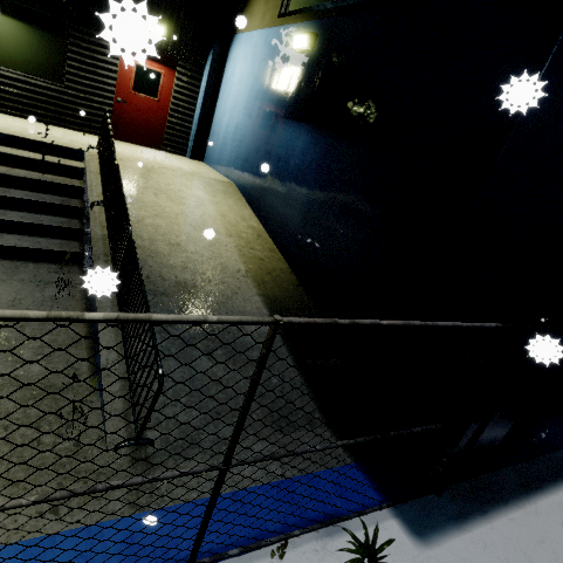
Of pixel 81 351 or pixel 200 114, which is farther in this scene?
pixel 200 114

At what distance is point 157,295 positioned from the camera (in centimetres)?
502

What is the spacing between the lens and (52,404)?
3.46m

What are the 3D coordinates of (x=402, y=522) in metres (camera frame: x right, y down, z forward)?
(1.11, 2.27, 3.69)

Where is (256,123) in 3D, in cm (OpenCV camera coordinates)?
(-61, -368, 862)

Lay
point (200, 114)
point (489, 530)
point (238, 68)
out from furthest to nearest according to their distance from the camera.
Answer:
point (200, 114)
point (238, 68)
point (489, 530)

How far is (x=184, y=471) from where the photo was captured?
212 centimetres

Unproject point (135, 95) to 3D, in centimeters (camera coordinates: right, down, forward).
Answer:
(-405, -511, 987)

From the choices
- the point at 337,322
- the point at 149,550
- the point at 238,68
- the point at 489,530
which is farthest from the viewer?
the point at 238,68

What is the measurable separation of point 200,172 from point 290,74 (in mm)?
3201

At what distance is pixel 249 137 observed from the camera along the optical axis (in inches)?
349

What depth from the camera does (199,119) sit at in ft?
35.1

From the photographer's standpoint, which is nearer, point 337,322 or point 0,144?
point 337,322

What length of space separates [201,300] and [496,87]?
14.3 feet

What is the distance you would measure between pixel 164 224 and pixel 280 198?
2.42m

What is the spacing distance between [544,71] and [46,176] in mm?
7596

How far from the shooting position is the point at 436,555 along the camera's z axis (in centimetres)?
349

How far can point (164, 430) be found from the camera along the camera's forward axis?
11.8ft

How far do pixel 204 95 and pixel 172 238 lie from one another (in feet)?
20.4

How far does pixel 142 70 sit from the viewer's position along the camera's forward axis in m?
9.70

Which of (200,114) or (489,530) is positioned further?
(200,114)

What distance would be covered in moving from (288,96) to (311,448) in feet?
22.9

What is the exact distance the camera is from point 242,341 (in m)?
5.04
